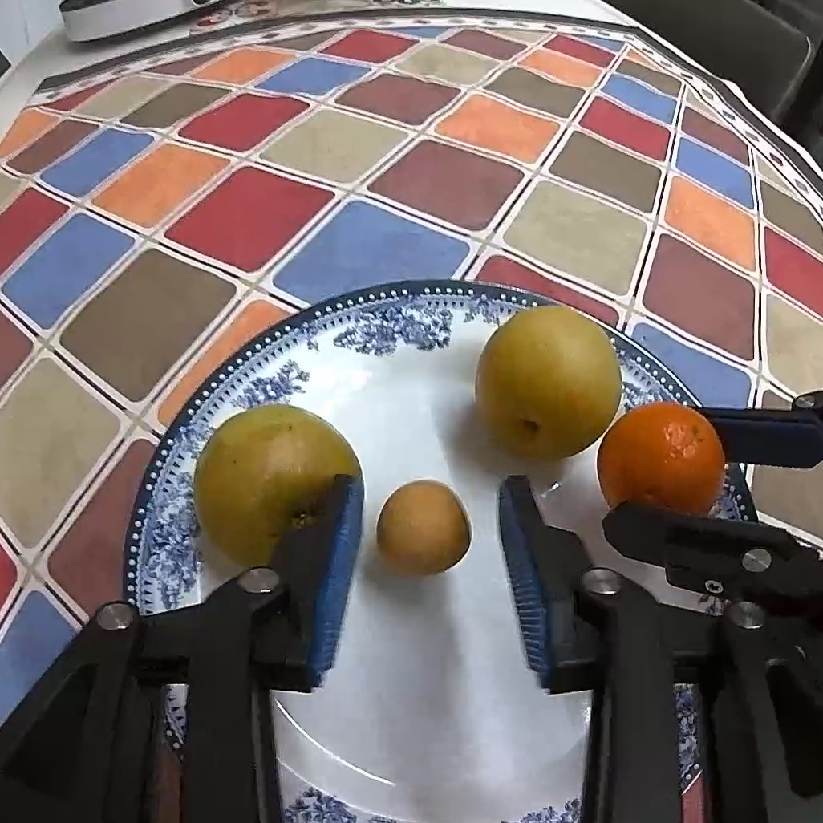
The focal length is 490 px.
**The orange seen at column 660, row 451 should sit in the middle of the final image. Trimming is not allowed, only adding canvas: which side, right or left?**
right

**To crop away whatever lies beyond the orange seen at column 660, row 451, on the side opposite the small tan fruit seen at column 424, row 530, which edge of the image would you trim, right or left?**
right

